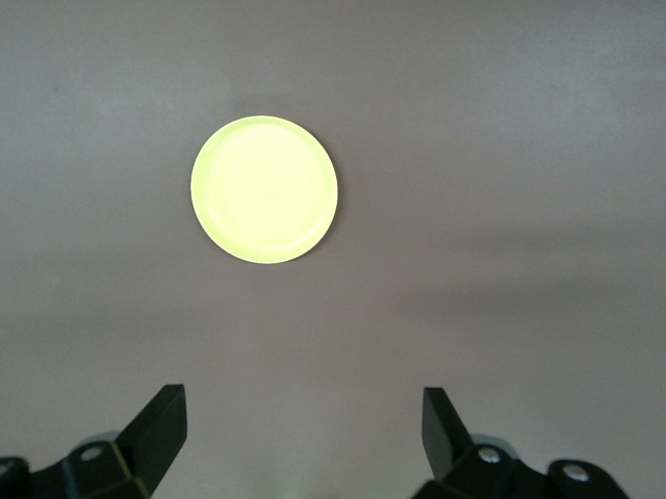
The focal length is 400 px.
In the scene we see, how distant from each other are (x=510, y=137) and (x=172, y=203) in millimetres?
439

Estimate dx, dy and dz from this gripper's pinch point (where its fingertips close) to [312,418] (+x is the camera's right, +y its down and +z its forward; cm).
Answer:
(-2.3, 18.8, 42.9)

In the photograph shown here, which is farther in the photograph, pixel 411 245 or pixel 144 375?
pixel 144 375

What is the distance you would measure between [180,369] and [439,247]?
0.404 metres

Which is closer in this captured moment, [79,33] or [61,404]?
[79,33]

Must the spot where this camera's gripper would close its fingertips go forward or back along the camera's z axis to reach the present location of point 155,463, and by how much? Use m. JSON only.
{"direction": "back", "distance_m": 0.040}

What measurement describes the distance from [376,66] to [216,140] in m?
0.214

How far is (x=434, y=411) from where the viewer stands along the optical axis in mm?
129

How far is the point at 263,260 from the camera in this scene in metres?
0.530

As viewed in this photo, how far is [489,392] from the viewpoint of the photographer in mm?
578

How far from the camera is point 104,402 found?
593 mm

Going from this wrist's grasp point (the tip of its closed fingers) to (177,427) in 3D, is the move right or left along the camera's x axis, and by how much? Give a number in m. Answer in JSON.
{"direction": "left", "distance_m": 0.046}

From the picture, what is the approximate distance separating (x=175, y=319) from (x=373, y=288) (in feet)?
0.915

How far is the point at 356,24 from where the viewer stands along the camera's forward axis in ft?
1.548

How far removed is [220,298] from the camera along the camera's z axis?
1.816 feet

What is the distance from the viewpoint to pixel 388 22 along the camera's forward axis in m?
0.471

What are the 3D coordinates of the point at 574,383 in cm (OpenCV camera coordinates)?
(34.3, 19.0, 57.3)

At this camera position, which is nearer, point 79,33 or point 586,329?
point 79,33

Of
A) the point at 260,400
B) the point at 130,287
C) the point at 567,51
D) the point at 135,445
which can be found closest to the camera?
the point at 135,445

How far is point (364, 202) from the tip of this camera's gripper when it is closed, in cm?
38.0

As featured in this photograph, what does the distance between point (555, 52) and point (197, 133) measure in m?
0.445

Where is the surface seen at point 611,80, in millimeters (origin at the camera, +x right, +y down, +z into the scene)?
(332, -206, 481)

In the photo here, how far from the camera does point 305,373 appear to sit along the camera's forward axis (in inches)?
22.70

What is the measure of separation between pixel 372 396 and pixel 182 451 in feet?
0.993

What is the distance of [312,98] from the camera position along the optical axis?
492mm

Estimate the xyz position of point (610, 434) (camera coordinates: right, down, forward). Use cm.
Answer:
(40.7, 27.1, 59.1)

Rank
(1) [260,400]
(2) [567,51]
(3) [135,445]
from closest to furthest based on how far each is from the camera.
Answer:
(3) [135,445] → (2) [567,51] → (1) [260,400]
